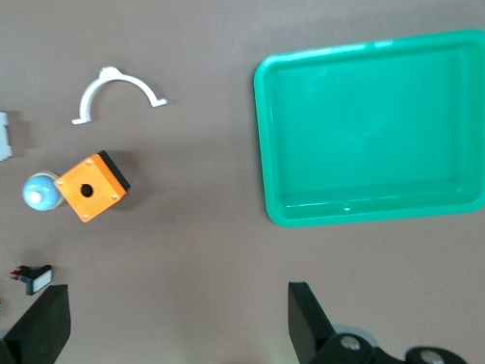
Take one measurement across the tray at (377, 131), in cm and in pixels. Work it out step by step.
Real size: about 26.0 cm
Edge pixels: (373, 42), (389, 218)
Apparent size = sqrt((389 - 373)^2 + (218 - 42)^2) = 177 px
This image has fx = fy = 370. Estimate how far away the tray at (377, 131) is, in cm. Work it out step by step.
Depth = focal length * real size / apparent size = 370 * 26.0 / 177 = 54.4 cm
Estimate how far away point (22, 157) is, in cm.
62.0
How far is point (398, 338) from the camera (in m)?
0.625
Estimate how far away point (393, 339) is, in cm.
62.6
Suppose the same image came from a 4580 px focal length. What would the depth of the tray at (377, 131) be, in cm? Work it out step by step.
Depth = focal length * real size / apparent size = 4580 * 26.0 / 177 = 672.8 cm
